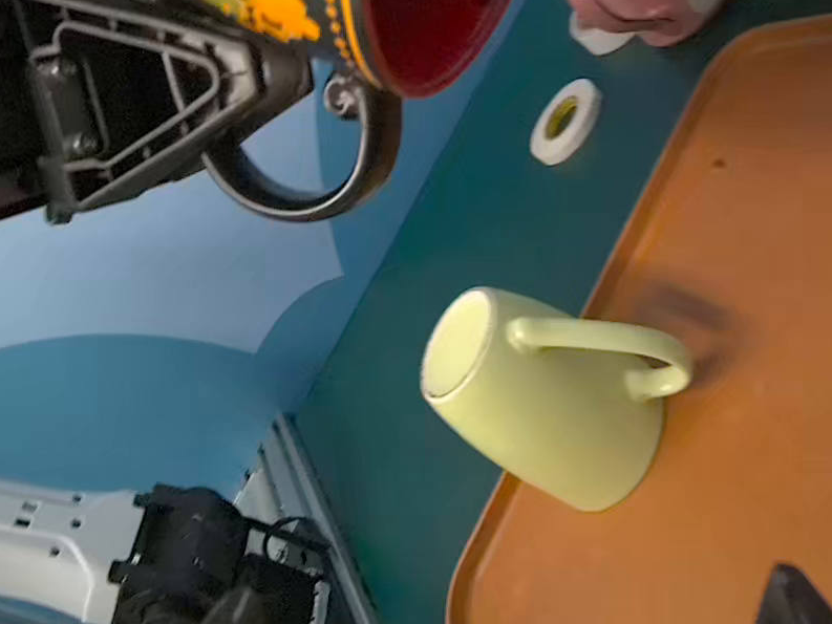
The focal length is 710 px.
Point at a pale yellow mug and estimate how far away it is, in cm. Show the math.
Position in the image: (550, 395)
Endpoints: (434, 330), (660, 439)
Apparent span = √((660 − 434)² + (439 − 330)²) = 251 px
Actual span ≈ 12.2 cm
Depth = focal length × actual span / apparent span = 710 × 12.2 / 251 = 34.5 cm
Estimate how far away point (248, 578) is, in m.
0.474
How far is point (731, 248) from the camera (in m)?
0.371
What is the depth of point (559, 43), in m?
0.670
